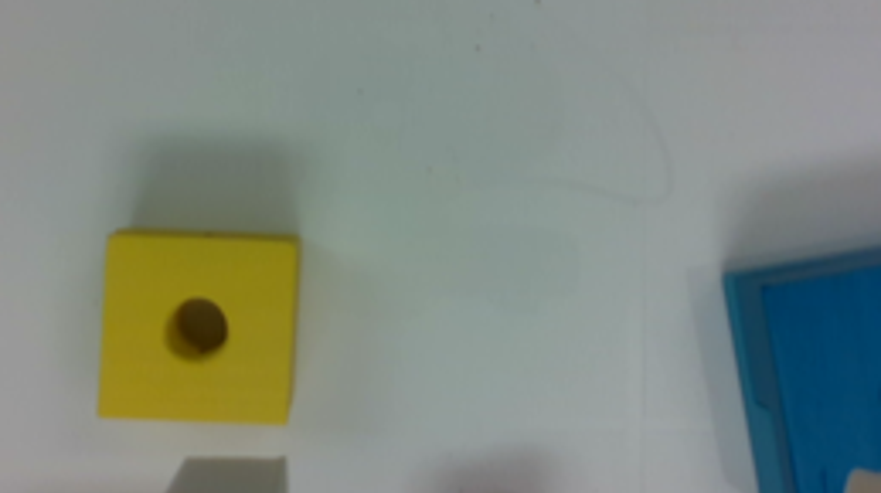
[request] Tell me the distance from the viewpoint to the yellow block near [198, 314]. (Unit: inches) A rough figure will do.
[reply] The depth is 12 in.
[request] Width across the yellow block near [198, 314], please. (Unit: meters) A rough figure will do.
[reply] Close to 0.05 m.
